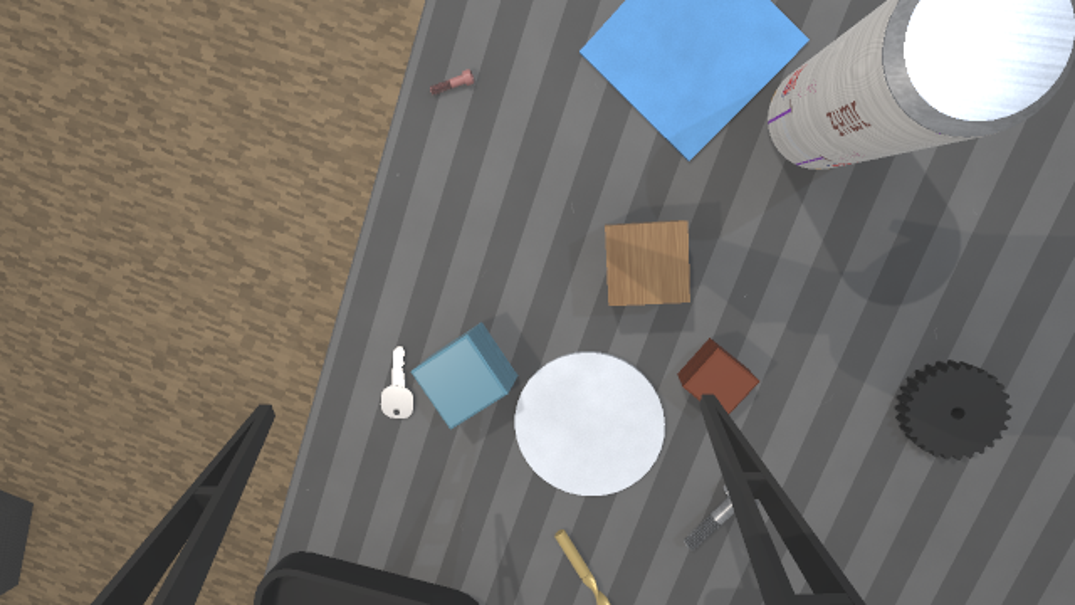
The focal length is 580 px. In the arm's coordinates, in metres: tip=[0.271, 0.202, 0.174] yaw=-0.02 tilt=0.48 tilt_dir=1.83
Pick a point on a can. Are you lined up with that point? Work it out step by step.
Can: pixel (922, 79)
Going straight down, the gripper lands at: (553, 299)
Offset right in the image ≈ 0.121 m
Offset up in the image ≈ 0.084 m
Image right, in the arm's axes = (cos(yaw), sin(yaw)) = (cos(-0.02), sin(-0.02)) = (1.000, -0.020)
Image up, in the arm's axes = (-sin(yaw), cos(yaw)) = (0.020, 1.000)
Move = offset right · image right + offset up · image up = 0.121 · (1.000, -0.020) + 0.084 · (0.020, 1.000) = (0.123, 0.082) m
New position = tip + move = (0.271, 0.202) + (0.123, 0.082) = (0.394, 0.284) m
Distance to move = √(0.123² + 0.082²) = 0.148 m
Lined up (within 0.02 m)? 0.148 ≥ 0.02, so no
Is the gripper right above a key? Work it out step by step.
Key: pixel (398, 390)
Going straight down, the gripper lands at: (553, 299)
Offset right in the image ≈ -0.092 m
Offset up in the image ≈ -0.054 m
Image right, in the arm's axes = (cos(yaw), sin(yaw)) = (cos(-0.02), sin(-0.02)) = (1.000, -0.020)
Image up, in the arm's axes = (-sin(yaw), cos(yaw)) = (0.020, 1.000)
Move = offset right · image right + offset up · image up = -0.092 · (1.000, -0.020) + (-0.054) · (0.020, 1.000) = (-0.093, -0.052) m
New position = tip + move = (0.271, 0.202) + (-0.093, -0.052) = (0.178, 0.150) m
Distance to move = √((-0.093)² + (-0.052)²) = 0.107 m
Lined up (within 0.02 m)? 0.107 ≥ 0.02, so no
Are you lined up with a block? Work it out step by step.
Block: pixel (647, 263)
Going straight down, the gripper lands at: (553, 299)
Offset right in the image ≈ 0.049 m
Offset up in the image ≈ 0.024 m
Image right, in the arm's axes = (cos(yaw), sin(yaw)) = (cos(-0.02), sin(-0.02)) = (1.000, -0.020)
Image up, in the arm's axes = (-sin(yaw), cos(yaw)) = (0.020, 1.000)
Move = offset right · image right + offset up · image up = 0.049 · (1.000, -0.020) + 0.024 · (0.020, 1.000) = (0.049, 0.023) m
New position = tip + move = (0.271, 0.202) + (0.049, 0.023) = (0.320, 0.225) m
Distance to move = √(0.049² + 0.023²) = 0.054 m
Lined up (within 0.02 m)? 0.054 ≥ 0.02, so no
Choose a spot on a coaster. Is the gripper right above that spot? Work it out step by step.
Coaster: pixel (590, 424)
Going straight down, the gripper lands at: (553, 299)
Offset right in the image ≈ 0.020 m
Offset up in the image ≈ -0.072 m
Image right, in the arm's axes = (cos(yaw), sin(yaw)) = (cos(-0.02), sin(-0.02)) = (1.000, -0.020)
Image up, in the arm's axes = (-sin(yaw), cos(yaw)) = (0.020, 1.000)
Move = offset right · image right + offset up · image up = 0.020 · (1.000, -0.020) + (-0.072) · (0.020, 1.000) = (0.019, -0.072) m
New position = tip + move = (0.271, 0.202) + (0.019, -0.072) = (0.290, 0.130) m
Distance to move = √(0.019² + (-0.072)²) = 0.074 m
Lined up (within 0.02 m)? 0.074 ≥ 0.02, so no
